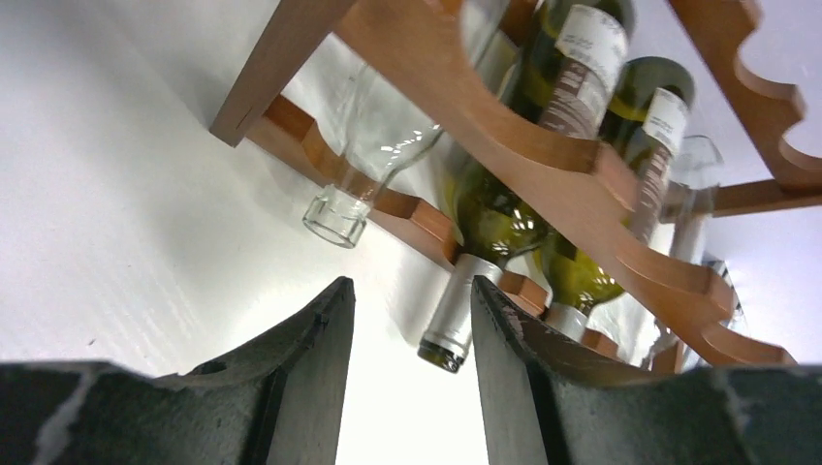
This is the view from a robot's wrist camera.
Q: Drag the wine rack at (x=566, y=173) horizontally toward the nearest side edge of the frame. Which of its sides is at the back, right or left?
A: Left.
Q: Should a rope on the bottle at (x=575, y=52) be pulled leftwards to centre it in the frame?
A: Yes.
